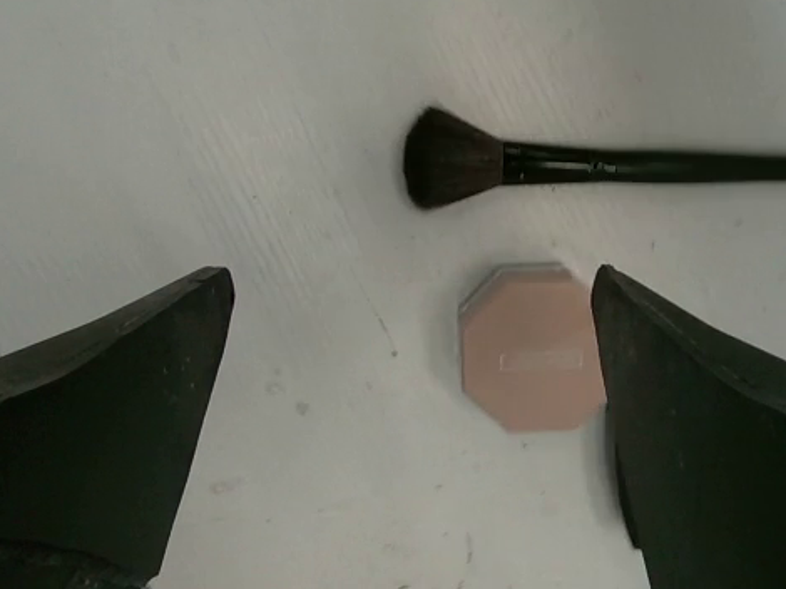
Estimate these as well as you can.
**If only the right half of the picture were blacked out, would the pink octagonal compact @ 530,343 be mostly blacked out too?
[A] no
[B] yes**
[B] yes

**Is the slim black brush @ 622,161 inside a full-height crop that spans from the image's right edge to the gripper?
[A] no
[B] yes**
[B] yes

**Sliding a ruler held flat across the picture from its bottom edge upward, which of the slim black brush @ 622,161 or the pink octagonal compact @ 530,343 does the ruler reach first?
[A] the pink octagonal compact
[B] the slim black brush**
[A] the pink octagonal compact

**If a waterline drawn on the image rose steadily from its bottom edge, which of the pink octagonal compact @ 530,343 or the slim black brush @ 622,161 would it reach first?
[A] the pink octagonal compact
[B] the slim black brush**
[A] the pink octagonal compact

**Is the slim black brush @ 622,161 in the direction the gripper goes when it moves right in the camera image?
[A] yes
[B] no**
[A] yes

